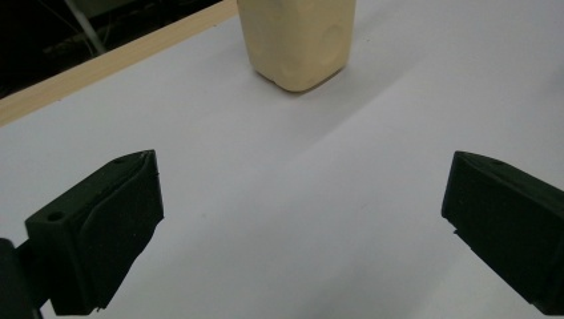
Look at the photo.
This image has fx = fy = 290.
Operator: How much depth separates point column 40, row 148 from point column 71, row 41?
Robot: 1316 mm
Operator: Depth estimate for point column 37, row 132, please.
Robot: 272 mm
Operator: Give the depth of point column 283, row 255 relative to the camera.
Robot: 179 mm
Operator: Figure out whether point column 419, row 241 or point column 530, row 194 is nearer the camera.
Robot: point column 530, row 194
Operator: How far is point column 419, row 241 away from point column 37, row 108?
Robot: 415 mm
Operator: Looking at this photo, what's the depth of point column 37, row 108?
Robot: 332 mm
